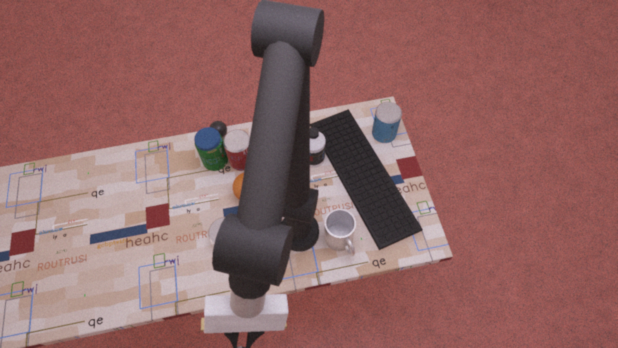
I need to know which is nearer the camera, the ball at (219, 127) or point (248, 115).
the ball at (219, 127)

How far does the bottle at (316, 148) sit from the jar at (211, 148)? Spell it out.
twenty-eight centimetres

How far does the jar at (211, 148) lie from the point of view of this shot? Spell it out.
one hundred twenty-three centimetres

Could you estimate how far point (70, 333) is from the camera? Spell it out.
one hundred twelve centimetres

I'd like the distance from the camera to the can at (386, 122). Spell it out.
one hundred twenty-seven centimetres

